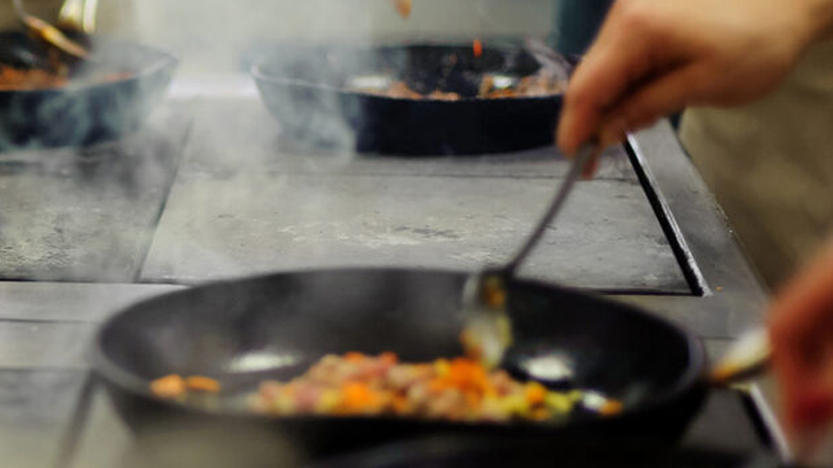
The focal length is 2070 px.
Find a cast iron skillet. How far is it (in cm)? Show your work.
Pixel: (397, 326)
Endpoints: (93, 350), (703, 358)
Apparent size = √((703 − 93)² + (358 − 350)²) = 610 px
Actual size ≈ 29.6 cm
Depth = focal length × actual size ÷ apparent size = 2070 × 29.6 ÷ 610 = 100.4 cm
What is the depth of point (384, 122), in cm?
133.8
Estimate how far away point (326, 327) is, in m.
1.036
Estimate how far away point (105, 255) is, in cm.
116.1
